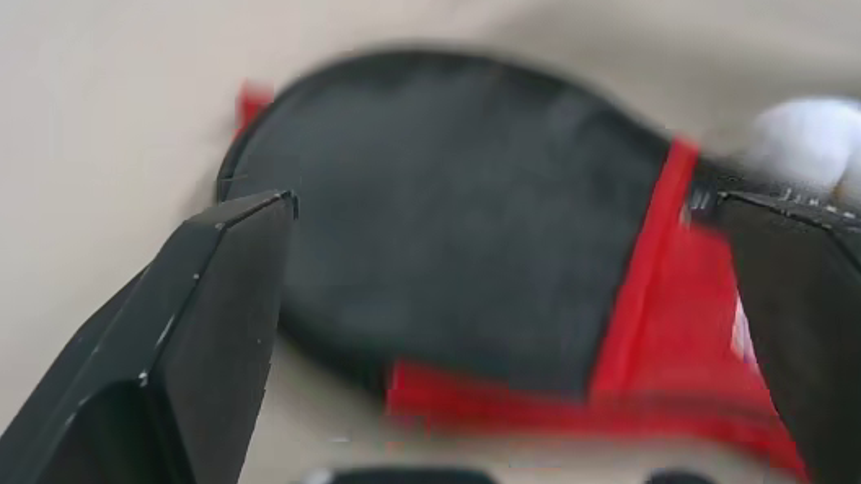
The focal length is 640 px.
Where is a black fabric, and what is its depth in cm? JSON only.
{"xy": [473, 188], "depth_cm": 25.1}
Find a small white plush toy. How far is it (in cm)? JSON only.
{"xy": [838, 150], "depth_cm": 25.3}
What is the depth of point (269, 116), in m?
0.276
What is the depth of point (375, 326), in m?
0.198
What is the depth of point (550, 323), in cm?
20.3
